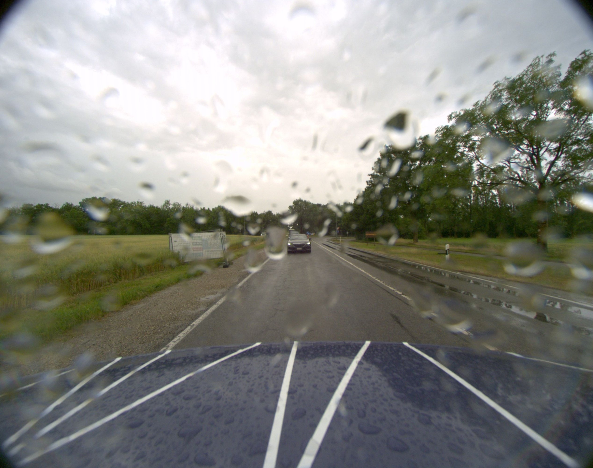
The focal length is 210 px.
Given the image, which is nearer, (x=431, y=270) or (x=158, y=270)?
(x=431, y=270)

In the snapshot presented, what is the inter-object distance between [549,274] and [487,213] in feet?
297

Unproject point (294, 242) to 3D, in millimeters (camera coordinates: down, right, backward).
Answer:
(660, -103, -16241)

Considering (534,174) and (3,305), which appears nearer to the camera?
(3,305)

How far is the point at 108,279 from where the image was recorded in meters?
7.69

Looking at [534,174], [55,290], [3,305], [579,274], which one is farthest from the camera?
[534,174]

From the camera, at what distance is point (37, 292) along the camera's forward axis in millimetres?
5706

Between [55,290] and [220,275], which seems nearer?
[55,290]

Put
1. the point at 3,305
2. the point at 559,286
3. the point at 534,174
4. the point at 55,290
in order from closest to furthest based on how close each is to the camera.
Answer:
the point at 3,305 < the point at 55,290 < the point at 559,286 < the point at 534,174

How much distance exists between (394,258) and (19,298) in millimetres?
16089

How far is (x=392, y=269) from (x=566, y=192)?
59.3ft

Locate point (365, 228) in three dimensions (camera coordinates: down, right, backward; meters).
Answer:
(-1.07, 12.82, -39.44)

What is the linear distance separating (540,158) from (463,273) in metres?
12.5

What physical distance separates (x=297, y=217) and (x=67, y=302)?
5984cm

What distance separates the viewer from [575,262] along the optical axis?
1214 cm

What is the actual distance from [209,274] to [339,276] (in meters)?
6.14

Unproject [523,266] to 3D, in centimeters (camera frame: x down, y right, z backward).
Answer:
(162, 1147, -1072)

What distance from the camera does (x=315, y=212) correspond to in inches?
2837

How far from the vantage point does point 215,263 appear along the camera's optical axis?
13175mm

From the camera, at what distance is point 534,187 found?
14.2 meters

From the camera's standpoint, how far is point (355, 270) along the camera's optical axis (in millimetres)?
9034

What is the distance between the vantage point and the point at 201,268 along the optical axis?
1087 centimetres

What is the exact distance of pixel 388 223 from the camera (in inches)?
1436
